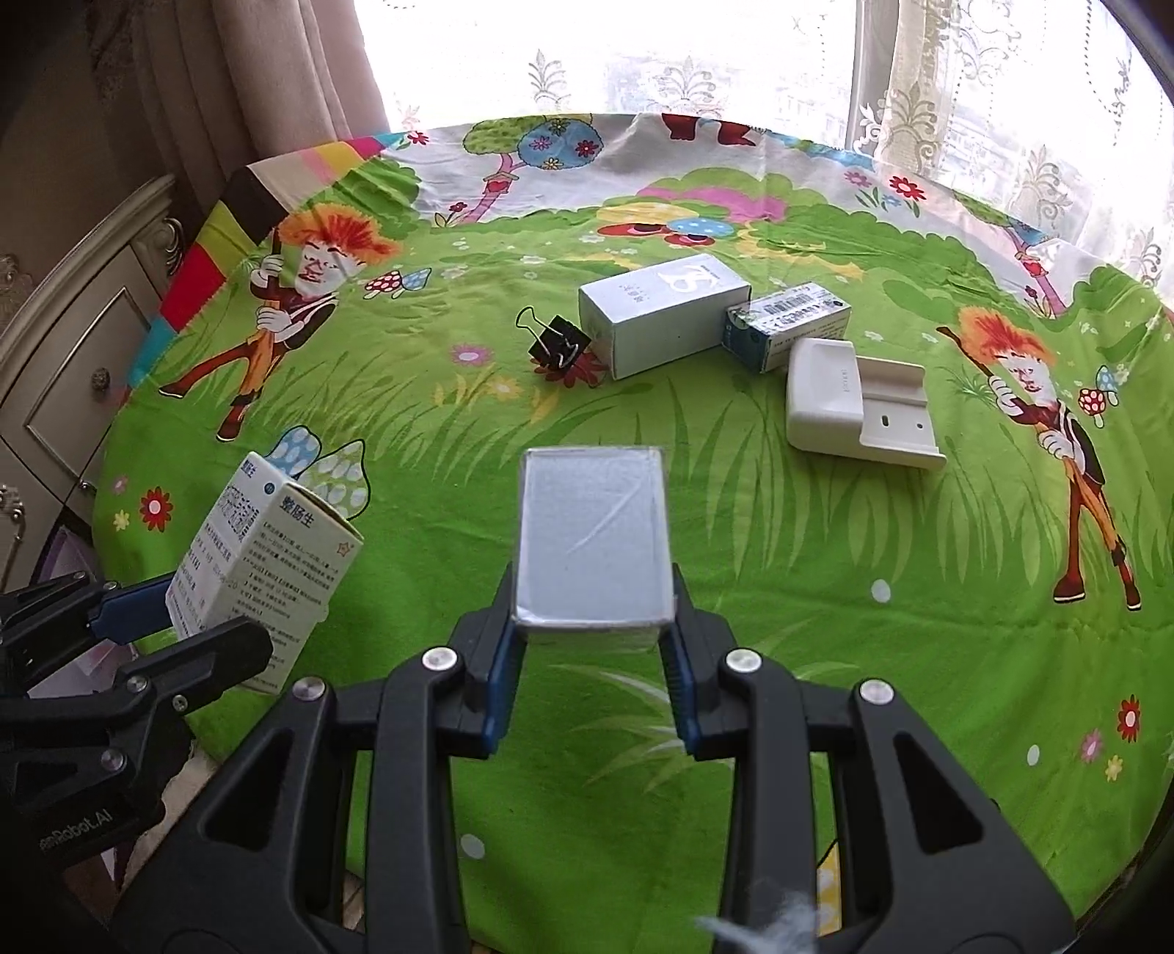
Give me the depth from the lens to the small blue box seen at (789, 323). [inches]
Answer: 8.1 inches
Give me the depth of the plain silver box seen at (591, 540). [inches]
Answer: 3.7 inches
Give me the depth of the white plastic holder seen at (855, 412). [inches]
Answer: 6.7 inches
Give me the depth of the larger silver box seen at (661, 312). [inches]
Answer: 8.1 inches
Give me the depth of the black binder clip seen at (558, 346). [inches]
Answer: 8.7 inches
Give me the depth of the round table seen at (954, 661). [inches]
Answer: 4.9 inches
